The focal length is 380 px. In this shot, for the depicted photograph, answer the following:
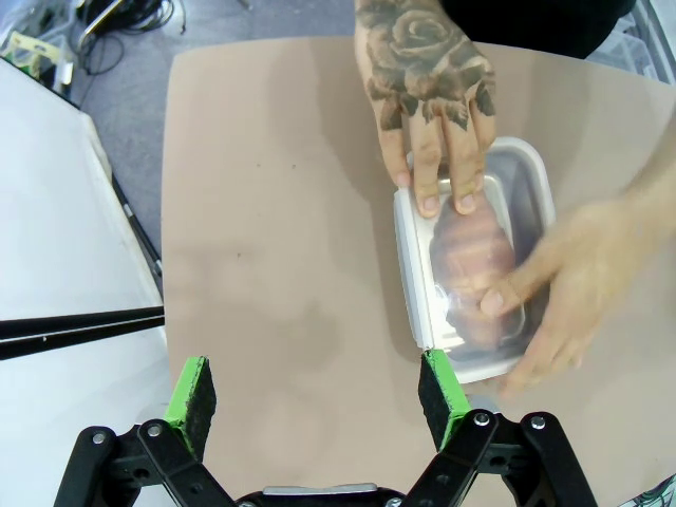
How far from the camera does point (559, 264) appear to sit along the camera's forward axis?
23.3 cm

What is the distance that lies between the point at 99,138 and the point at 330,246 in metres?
1.356

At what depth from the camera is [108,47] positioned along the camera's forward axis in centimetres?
125.7

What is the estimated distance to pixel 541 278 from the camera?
243mm

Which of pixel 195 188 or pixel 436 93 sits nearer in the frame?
pixel 436 93

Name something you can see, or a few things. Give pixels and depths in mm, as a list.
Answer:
- tin (480, 263): 295 mm

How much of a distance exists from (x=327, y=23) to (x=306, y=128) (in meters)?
1.179

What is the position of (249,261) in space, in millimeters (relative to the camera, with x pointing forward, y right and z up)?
(345, -73, 0)

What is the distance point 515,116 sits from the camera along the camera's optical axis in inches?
13.77

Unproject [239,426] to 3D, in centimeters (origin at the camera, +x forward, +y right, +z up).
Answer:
(34.0, -8.7, -15.8)

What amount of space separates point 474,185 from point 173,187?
272 millimetres

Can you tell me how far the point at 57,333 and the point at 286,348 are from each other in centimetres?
37.0

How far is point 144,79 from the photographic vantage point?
1.256 metres

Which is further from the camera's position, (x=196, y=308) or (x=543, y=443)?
(x=196, y=308)

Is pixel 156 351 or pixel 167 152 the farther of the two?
pixel 156 351

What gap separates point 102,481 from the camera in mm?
74

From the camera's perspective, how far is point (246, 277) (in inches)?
13.55

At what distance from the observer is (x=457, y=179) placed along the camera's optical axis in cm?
27.4
